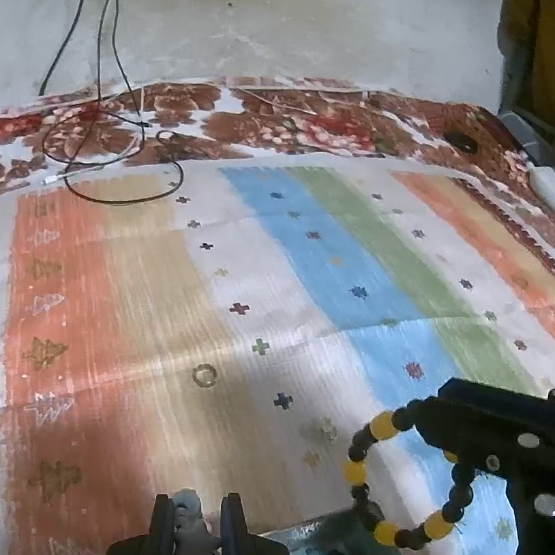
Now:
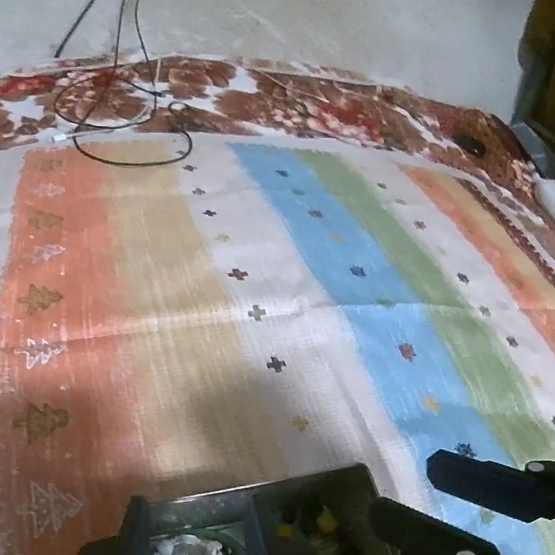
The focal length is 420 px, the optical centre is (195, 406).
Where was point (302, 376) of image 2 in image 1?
[309, 411]
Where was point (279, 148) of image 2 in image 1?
[271, 169]
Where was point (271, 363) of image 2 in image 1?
[278, 400]
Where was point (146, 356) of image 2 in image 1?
[153, 403]
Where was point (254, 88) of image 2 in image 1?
[241, 108]
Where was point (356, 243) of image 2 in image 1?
[355, 262]
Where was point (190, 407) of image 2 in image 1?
[200, 453]
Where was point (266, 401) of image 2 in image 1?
[275, 441]
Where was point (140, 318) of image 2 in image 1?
[145, 362]
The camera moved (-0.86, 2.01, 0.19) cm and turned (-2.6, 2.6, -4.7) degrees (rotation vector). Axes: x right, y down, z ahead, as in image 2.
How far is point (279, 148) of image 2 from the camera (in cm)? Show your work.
Same point in image 1: (271, 169)
Lens distortion: too large to triangulate
Depth ≈ 59.7 cm
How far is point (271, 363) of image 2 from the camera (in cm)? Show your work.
Same point in image 1: (278, 400)
Lens distortion: small
Corrected for the turn = (278, 400) rotated by (2.6, -2.6, 4.7) degrees = (259, 387)
Shift in y = 387 - 363 = 24 px
Pixels from centre = 387 - 406 = -19 px
Depth = (focal length * move down - pixels from centre * move ahead) / shift = (420 * 2.01 - (-19) * 0.19) / 24 = (844.2 - (-3.61)) / 24 = 847.81 / 24 = 35.3 cm
